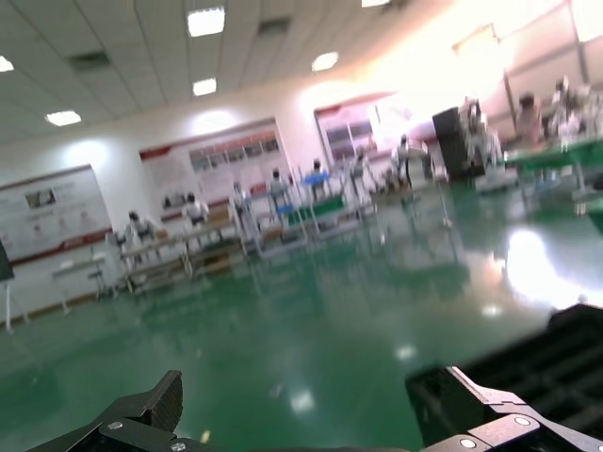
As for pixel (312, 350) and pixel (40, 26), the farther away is pixel (40, 26).
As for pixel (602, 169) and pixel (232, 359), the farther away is pixel (602, 169).
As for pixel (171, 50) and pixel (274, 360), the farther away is pixel (171, 50).
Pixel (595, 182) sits 4.99m from the camera.
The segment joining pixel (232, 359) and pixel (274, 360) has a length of 0.43m.
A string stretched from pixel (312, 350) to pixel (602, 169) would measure 4.90m.
